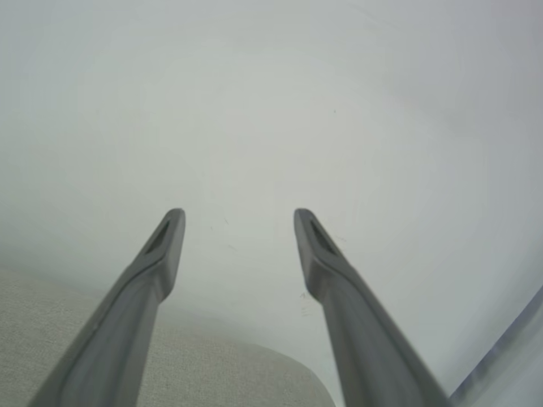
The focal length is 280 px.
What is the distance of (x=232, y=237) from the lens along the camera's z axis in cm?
56.0

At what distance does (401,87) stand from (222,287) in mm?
524

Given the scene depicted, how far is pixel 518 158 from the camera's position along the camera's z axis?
594mm

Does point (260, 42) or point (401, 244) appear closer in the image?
point (260, 42)

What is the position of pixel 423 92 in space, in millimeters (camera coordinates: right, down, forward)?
(274, -202, 529)

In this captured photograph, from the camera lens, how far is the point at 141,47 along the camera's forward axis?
43.7cm

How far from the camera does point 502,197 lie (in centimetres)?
61.5

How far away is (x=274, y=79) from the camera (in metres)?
0.484

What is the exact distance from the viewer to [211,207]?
1.757 feet

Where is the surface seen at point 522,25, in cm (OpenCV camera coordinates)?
(45.1, -32.0, 51.6)

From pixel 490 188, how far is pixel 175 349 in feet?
2.182

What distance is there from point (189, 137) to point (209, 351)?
356 millimetres

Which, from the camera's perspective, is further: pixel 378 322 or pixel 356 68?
pixel 356 68

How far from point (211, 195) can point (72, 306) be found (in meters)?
0.289

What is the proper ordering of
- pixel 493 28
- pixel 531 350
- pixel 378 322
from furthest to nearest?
pixel 531 350, pixel 493 28, pixel 378 322

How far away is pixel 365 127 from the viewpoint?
0.532 metres

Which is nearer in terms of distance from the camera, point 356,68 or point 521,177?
point 356,68

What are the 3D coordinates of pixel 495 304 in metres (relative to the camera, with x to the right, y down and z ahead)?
(0.528, 0.241, 0.701)

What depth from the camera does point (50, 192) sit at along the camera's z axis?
1.577 ft

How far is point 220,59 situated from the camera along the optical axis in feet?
1.515

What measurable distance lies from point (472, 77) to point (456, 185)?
7.99 inches

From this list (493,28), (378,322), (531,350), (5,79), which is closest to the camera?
(378,322)

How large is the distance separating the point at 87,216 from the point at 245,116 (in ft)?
1.202
